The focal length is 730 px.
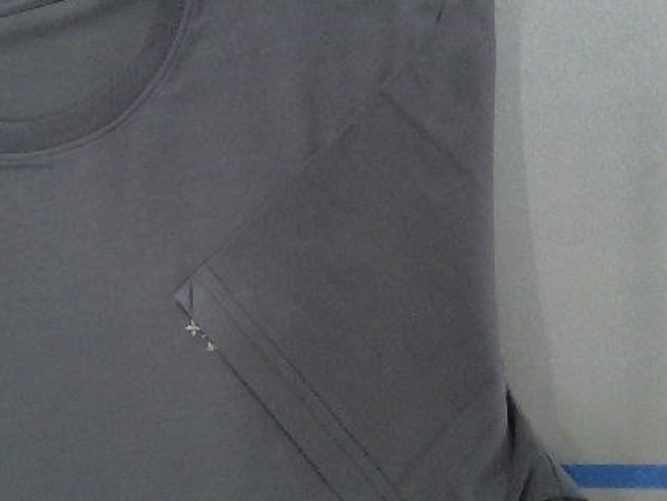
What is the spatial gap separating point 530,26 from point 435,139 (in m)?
0.062

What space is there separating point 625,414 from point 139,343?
221mm

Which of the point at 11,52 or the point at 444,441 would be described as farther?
the point at 11,52

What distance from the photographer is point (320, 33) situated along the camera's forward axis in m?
0.343

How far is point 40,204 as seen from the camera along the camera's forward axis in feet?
1.213

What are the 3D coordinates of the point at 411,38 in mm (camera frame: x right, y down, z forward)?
(35, -94, 332)

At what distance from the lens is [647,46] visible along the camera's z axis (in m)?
0.313

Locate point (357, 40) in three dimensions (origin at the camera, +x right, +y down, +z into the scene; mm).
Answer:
(11, -96, 338)

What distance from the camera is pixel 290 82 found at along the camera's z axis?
345 millimetres

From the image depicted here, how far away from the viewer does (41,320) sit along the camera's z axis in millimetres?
364

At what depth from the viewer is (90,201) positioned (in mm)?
364

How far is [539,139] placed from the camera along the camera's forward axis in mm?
320

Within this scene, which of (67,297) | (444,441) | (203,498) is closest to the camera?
(444,441)

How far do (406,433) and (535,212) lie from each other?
0.110 meters

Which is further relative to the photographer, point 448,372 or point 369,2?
point 369,2

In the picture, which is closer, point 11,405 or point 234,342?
point 234,342

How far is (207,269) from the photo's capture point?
346mm

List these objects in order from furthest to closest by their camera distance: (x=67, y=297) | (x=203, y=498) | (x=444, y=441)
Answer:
(x=67, y=297)
(x=203, y=498)
(x=444, y=441)

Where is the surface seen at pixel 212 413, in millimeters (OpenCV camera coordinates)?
(-57, 77, 340)

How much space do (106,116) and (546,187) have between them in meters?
0.214

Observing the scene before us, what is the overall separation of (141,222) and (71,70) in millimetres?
89

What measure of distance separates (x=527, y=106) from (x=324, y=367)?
14.4 centimetres

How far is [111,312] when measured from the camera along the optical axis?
0.356 meters
